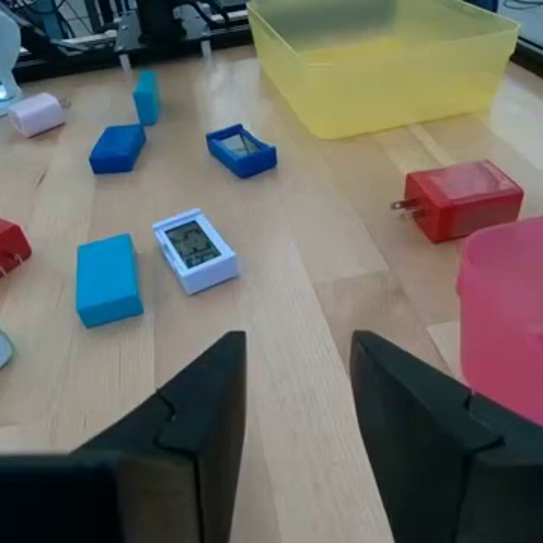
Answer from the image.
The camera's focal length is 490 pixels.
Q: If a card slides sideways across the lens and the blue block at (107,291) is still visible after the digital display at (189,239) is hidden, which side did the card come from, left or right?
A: right
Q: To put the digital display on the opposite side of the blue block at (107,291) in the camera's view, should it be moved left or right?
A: left
